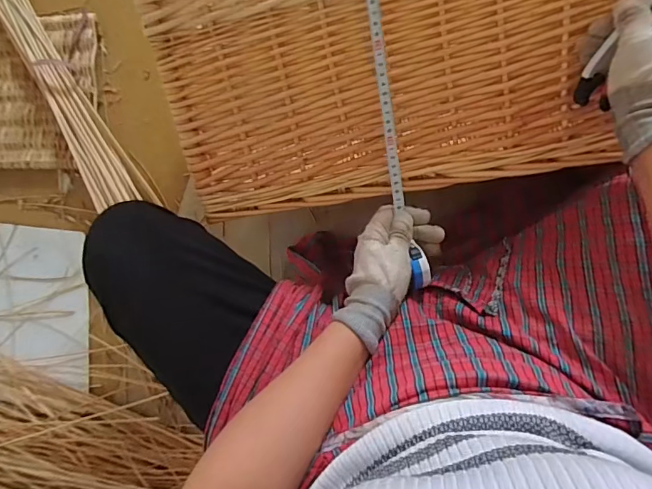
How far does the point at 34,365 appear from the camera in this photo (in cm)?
90.0

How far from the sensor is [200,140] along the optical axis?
20.36 inches

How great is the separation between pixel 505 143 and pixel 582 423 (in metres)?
0.29

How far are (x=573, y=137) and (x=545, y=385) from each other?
0.28 metres

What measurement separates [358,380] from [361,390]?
0.01 metres

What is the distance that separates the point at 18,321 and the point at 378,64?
2.908 feet

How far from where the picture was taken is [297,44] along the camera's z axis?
1.504ft

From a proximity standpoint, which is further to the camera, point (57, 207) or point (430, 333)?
point (57, 207)

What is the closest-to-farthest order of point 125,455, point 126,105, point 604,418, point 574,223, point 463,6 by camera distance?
point 604,418
point 463,6
point 574,223
point 125,455
point 126,105

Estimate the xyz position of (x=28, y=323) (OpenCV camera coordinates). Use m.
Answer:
(-0.587, 0.152, 0.892)

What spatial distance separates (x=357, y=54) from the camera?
46.2cm

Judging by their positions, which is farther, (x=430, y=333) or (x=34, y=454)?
(x=34, y=454)

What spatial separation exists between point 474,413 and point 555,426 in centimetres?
5.7

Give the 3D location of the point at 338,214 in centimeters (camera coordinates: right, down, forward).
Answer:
(2.2, -6.0, 84.1)

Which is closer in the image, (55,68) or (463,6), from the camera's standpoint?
(463,6)

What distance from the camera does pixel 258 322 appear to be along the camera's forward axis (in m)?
0.49

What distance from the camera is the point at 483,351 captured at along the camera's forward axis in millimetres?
441

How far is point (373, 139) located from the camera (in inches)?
19.98

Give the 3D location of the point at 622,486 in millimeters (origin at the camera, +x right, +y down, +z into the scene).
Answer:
(175, 141, 284)

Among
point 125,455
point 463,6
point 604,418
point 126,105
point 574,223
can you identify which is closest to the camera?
point 604,418

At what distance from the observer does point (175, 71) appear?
1.572ft

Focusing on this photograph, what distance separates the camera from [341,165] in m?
0.53

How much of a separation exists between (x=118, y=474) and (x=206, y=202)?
1.957 feet
